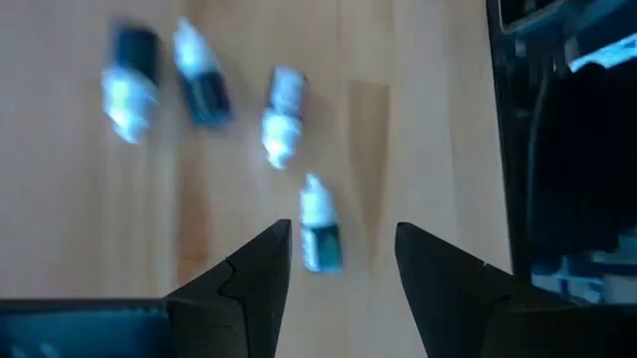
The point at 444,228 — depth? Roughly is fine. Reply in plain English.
From the lens, the point at 444,228 is about 21 centimeters away.
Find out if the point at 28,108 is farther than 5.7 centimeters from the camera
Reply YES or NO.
YES
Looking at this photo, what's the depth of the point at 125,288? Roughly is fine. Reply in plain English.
The estimated depth of the point at 125,288 from the camera is 14 centimeters.
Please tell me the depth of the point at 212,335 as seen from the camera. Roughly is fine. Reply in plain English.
In camera coordinates, the point at 212,335 has a depth of 5 centimeters.
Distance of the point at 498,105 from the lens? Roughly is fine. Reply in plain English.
From where the picture was taken, the point at 498,105 is about 25 centimeters away.
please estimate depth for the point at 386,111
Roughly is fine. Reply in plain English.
As far as I can tell, the point at 386,111 is 21 centimeters from the camera.
